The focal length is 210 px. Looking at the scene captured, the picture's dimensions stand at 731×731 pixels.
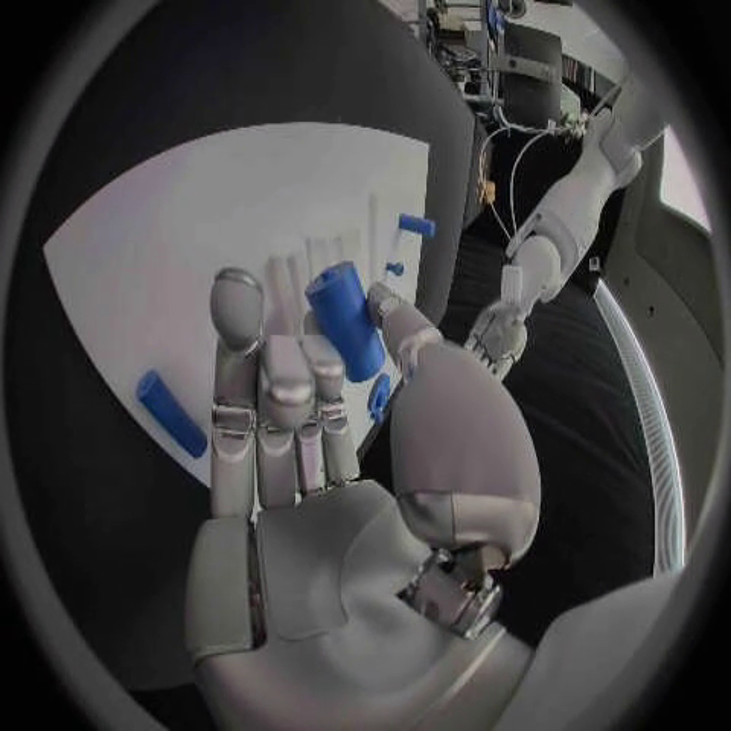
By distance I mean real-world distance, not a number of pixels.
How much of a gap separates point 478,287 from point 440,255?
141.1cm

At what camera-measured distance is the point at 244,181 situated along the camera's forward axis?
8.6 centimetres

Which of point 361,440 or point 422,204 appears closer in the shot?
point 422,204

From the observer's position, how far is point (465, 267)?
1.74m

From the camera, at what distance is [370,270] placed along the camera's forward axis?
0.705 feet

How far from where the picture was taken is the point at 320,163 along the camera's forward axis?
119 mm

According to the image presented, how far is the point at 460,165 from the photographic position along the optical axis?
1.239 ft

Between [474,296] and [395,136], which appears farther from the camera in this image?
[474,296]

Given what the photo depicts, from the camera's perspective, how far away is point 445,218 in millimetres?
391

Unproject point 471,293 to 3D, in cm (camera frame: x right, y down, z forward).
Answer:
(91.2, -46.0, 147.5)

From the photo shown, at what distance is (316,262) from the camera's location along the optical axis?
15.0 cm

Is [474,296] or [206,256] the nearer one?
[206,256]

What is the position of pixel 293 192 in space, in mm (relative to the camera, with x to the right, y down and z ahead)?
(-44, -91, 113)

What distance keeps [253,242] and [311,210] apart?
48mm

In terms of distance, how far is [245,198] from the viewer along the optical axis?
3.58 inches

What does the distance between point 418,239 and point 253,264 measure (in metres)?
0.27

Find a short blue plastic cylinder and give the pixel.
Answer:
(346, 319)

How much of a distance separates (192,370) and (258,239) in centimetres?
7.5
